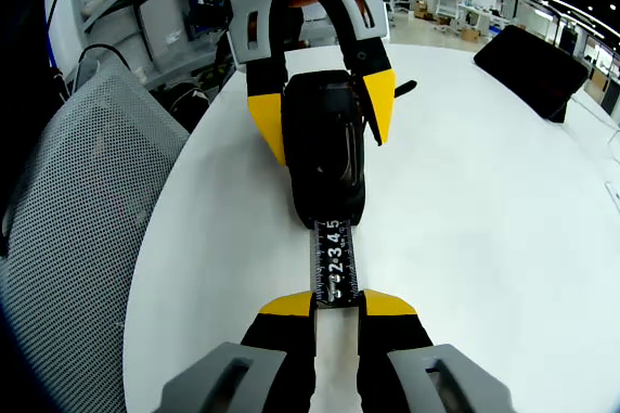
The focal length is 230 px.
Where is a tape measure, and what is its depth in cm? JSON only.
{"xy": [334, 260], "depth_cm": 12.9}
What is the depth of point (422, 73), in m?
0.317
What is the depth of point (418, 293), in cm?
12.3
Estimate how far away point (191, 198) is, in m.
0.183
